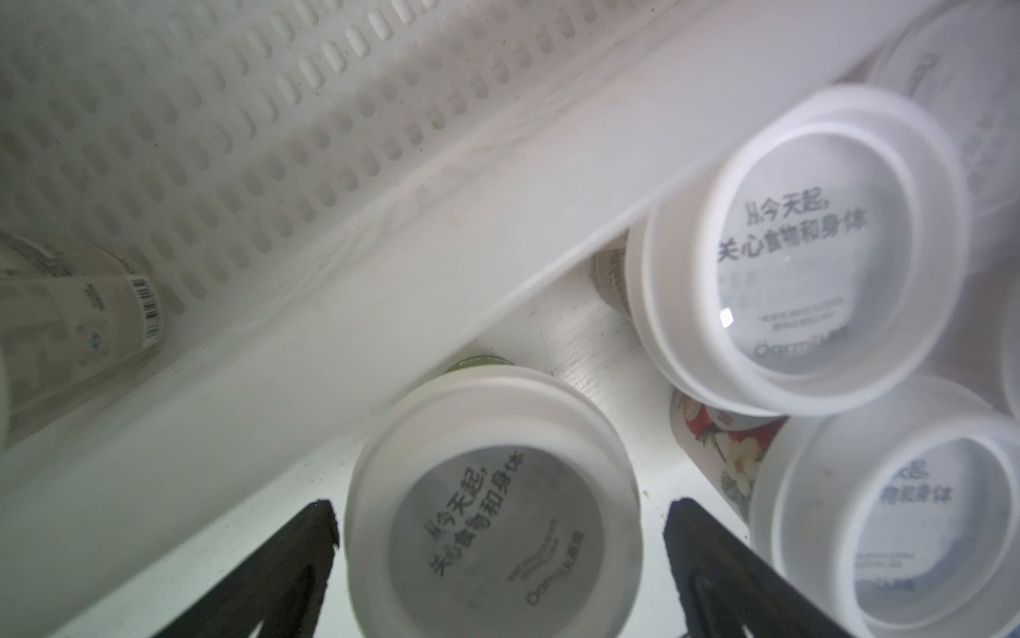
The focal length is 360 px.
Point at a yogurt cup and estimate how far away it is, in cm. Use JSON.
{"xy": [494, 521], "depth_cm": 8.7}
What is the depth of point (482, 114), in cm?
13.2
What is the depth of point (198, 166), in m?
0.126
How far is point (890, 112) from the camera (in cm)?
7.0
